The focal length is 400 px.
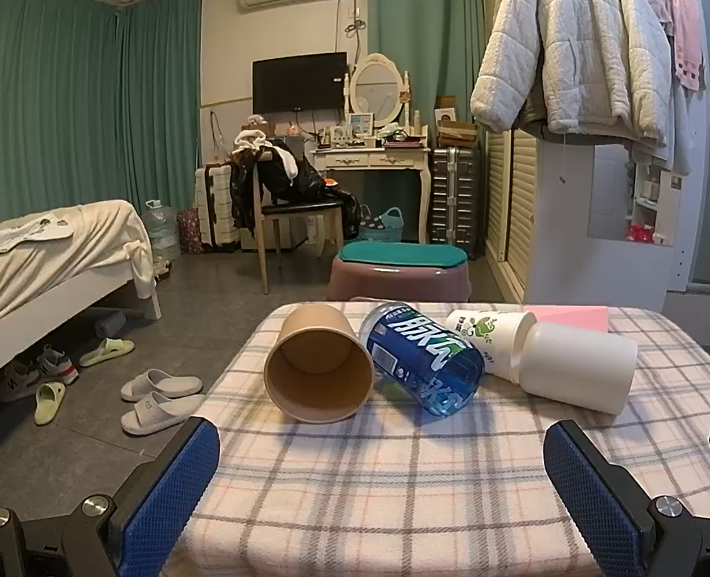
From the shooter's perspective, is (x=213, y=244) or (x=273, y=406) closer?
(x=273, y=406)

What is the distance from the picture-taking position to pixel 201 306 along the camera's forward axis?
6.342ft

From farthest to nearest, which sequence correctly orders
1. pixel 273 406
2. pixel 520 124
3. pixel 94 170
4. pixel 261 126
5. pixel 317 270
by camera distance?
1. pixel 94 170
2. pixel 261 126
3. pixel 317 270
4. pixel 520 124
5. pixel 273 406

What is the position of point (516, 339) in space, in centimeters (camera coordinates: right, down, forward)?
(14.3, 4.4, 33.0)

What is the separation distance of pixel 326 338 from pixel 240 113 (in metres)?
3.018

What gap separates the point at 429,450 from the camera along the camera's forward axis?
0.284 m

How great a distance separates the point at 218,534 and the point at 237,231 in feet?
9.127

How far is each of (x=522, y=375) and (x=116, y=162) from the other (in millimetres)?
3931

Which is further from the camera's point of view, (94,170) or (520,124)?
(94,170)

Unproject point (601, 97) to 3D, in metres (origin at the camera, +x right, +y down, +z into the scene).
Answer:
(0.712, -0.577, 0.907)

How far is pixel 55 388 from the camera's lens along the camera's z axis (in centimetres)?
113.4

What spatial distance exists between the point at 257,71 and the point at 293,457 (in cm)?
307.6

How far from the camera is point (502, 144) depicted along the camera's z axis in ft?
6.463

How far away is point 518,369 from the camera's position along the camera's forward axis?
328mm

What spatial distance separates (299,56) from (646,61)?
2.438m

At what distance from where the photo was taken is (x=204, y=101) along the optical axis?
2.909 metres

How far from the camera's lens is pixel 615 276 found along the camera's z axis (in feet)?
4.063

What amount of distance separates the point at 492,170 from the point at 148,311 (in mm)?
2052

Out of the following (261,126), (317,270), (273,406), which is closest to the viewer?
(273,406)

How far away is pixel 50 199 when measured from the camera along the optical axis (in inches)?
95.06

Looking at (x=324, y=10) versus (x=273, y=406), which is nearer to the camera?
(x=273, y=406)

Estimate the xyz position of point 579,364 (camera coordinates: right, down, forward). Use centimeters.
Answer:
(18.7, 6.2, 28.8)

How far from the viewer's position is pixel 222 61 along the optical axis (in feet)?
9.046
